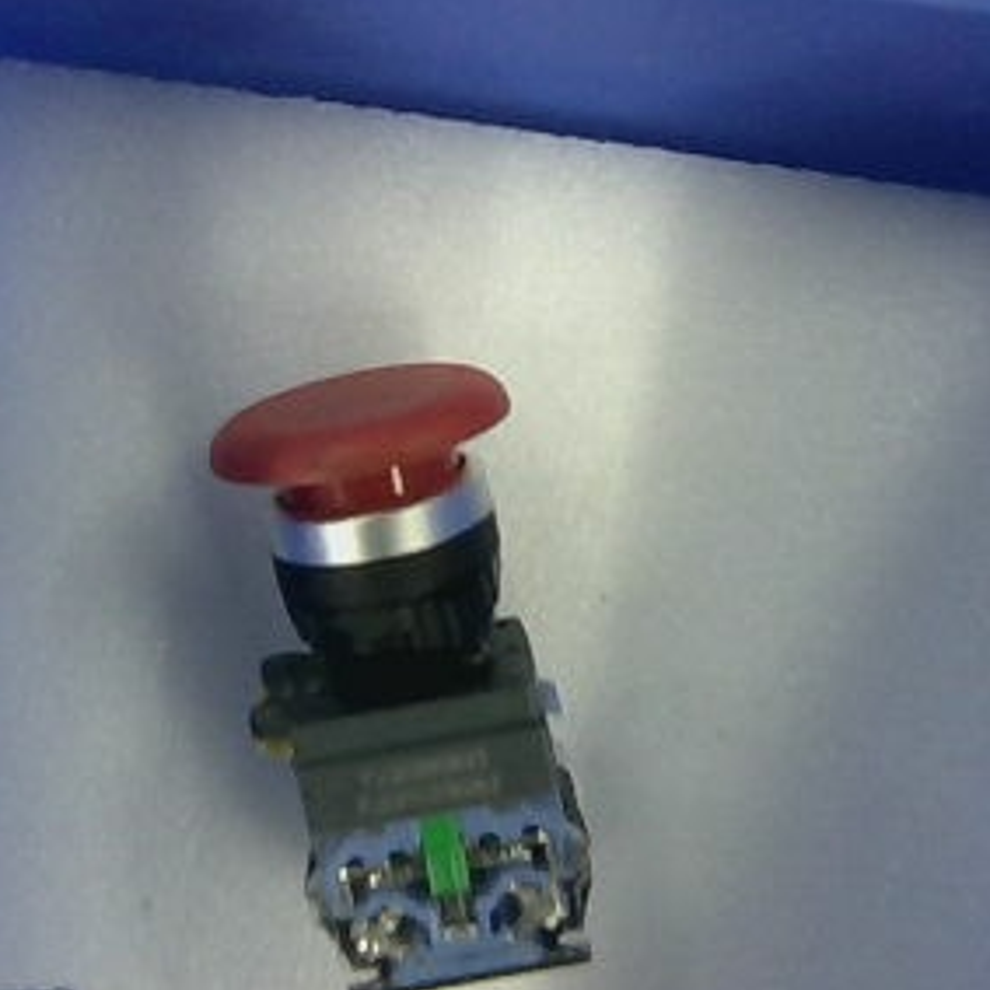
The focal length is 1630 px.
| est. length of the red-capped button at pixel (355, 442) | 4 cm |
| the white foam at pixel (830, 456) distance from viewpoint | 23 cm |
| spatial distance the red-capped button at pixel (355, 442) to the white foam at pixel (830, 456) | 8 cm |
